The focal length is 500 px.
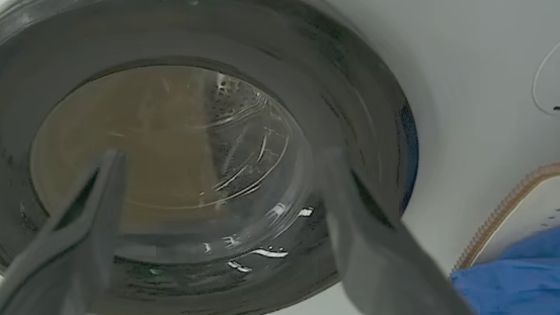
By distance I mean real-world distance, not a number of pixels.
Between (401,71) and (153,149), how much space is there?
274 millimetres

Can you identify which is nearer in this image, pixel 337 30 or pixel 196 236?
pixel 337 30

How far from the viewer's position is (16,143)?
45.9 centimetres

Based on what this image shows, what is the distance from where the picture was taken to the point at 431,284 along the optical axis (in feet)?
0.256

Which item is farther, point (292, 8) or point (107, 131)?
point (107, 131)

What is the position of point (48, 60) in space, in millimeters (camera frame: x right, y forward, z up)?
(-191, 389, 80)

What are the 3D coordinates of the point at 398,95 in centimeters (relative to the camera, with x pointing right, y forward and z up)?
(10.2, 45.3, 5.5)

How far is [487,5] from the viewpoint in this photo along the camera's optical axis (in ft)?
1.516

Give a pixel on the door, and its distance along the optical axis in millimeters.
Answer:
(181, 121), 532 millimeters

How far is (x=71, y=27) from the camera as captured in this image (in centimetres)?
36.4

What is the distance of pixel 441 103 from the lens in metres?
0.526

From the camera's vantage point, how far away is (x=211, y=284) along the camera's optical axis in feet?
2.105

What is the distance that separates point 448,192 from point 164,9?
0.405 m

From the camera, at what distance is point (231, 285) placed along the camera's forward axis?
641 millimetres

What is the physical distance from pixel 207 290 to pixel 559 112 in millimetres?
452

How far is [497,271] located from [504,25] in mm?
248

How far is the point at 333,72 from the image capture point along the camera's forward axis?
0.431 meters

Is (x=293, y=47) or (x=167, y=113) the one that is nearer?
(x=293, y=47)
